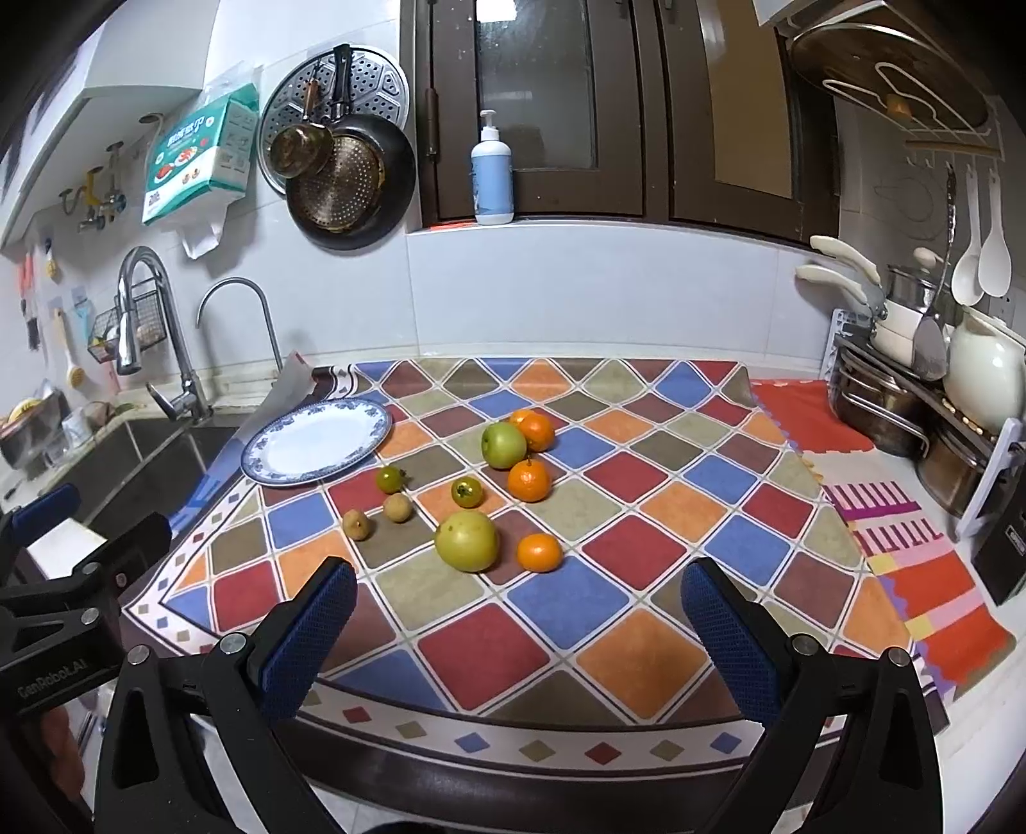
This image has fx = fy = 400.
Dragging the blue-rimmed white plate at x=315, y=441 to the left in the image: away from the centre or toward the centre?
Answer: Away from the centre
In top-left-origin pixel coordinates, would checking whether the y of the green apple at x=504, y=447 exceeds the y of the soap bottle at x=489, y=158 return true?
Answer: Yes
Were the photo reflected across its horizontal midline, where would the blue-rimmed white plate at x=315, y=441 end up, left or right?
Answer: Left
